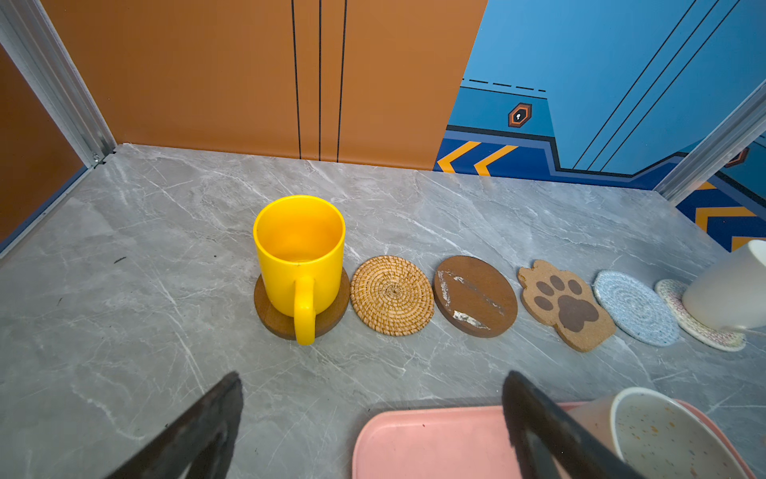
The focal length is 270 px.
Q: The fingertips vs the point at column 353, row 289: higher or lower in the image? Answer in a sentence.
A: The fingertips are lower in the image.
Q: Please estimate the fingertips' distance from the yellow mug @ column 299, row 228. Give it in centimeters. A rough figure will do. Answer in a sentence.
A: The separation between the fingertips and the yellow mug @ column 299, row 228 measures 22 centimeters.
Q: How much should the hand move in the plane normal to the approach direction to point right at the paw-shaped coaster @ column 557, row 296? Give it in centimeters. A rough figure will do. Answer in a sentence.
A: To line the gripper up with the paw-shaped coaster @ column 557, row 296 in its own frame, it should move 26 centimeters to the right and 15 centimeters down.
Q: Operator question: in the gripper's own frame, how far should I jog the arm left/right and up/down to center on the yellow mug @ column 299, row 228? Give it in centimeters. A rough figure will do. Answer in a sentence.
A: The alignment correction needed for the yellow mug @ column 299, row 228 in the gripper frame is 8 centimeters to the left and 4 centimeters down.
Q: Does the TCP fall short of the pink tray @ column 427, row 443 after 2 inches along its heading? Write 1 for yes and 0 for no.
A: 1
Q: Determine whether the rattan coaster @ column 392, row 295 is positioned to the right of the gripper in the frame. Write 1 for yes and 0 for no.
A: 1
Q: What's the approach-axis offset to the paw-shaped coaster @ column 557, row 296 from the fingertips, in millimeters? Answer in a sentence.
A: The remaining forward travel before the fingers are even with the paw-shaped coaster @ column 557, row 296 is 229 millimeters.
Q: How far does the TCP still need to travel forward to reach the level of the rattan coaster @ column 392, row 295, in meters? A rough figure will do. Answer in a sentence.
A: In the pointing direction, the distance still to close between the jaws and the rattan coaster @ column 392, row 295 is 0.21 meters.
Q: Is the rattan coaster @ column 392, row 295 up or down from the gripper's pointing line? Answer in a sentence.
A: For pointing at the rattan coaster @ column 392, row 295, the required vertical shift in gripper coordinates is down.
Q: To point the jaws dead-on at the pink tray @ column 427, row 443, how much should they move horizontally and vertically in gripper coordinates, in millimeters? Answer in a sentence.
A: The sideways and vertical offset from the gripper's axis to the pink tray @ column 427, row 443 is 50 millimeters to the right and 176 millimeters down.
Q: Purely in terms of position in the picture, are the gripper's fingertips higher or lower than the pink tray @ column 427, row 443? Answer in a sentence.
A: In the picture, the gripper's fingertips appear higher than the pink tray @ column 427, row 443.
